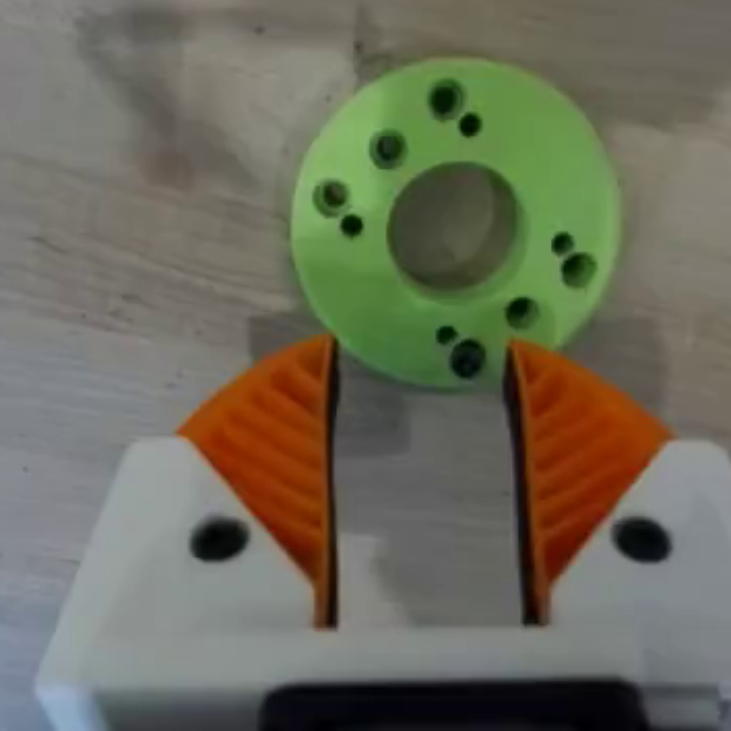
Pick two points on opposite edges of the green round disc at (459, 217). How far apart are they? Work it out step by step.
Actual size ≈ 8.8 cm
Edge pixels: (308, 295), (602, 144)
Apparent size = √((602 − 308)² + (295 − 144)²) = 331 px
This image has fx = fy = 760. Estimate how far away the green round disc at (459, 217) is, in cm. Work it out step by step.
Distance from the camera = focal length × actual size / apparent size = 760 × 8.8 / 331 = 20.2 cm
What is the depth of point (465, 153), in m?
0.196
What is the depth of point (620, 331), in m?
0.232
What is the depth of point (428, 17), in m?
0.203
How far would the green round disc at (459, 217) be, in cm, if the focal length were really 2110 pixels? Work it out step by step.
Distance from the camera = focal length × actual size / apparent size = 2110 × 8.8 / 331 = 56.1 cm
